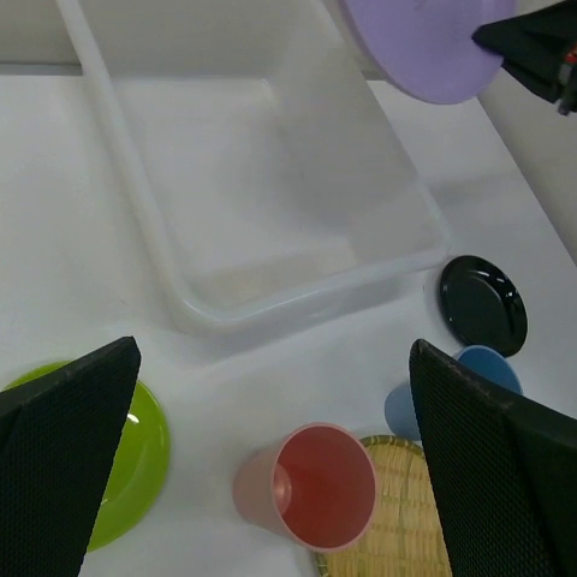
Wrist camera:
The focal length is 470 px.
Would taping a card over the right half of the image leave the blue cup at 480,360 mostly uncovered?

no

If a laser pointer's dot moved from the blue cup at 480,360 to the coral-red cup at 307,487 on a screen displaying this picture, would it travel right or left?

left

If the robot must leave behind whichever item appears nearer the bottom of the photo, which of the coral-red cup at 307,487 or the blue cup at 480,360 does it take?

the blue cup

